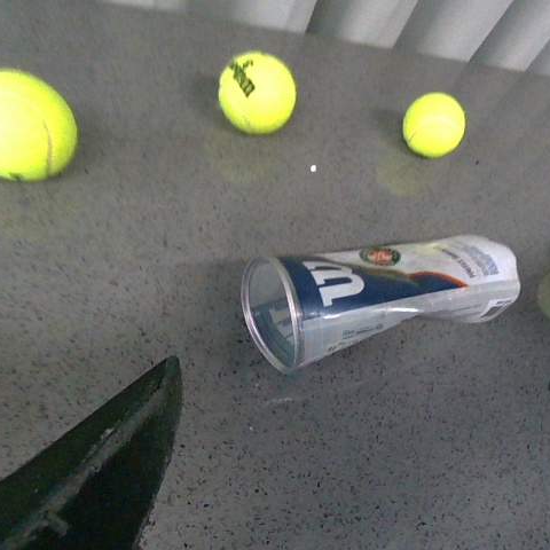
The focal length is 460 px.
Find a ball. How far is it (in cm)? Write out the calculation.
Pixel: (16, 125)
Edges: (17, 70), (17, 179)
Span in pixels = 179 − 70 = 109 px
Real span ≈ 6.5 cm
Depth = focal length × real span ÷ span in pixels = 460 × 6.5 ÷ 109 = 27.4 cm
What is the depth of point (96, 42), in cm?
41.4
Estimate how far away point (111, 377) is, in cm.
26.0
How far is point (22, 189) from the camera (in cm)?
30.3
